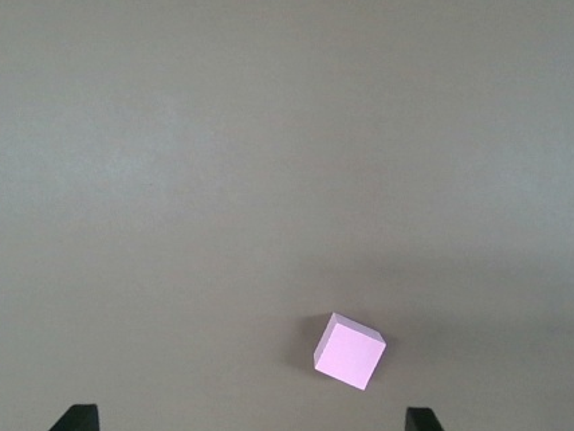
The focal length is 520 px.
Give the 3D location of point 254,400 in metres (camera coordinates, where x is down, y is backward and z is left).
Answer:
(0.236, -0.650, 0.042)

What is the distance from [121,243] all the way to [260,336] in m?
0.208

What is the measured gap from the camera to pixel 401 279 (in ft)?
2.131

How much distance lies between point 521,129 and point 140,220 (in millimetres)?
485

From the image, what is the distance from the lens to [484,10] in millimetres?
645

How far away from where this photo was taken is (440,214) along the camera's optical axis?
64.9 cm

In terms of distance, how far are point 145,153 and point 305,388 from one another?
35.5 cm

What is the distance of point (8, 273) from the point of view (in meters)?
0.640

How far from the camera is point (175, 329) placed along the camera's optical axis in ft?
2.120

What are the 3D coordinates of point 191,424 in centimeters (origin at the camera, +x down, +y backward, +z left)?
(26.7, -64.9, 12.3)

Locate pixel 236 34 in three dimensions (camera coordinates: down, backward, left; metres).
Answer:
(-0.219, -0.640, 0.061)

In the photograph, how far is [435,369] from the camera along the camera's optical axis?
653 millimetres

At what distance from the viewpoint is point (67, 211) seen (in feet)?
2.100

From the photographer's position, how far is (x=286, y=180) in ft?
2.116

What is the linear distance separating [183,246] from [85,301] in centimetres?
14.2

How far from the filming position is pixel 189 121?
641 mm

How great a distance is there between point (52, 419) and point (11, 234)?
0.241 m

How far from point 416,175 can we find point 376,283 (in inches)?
5.66
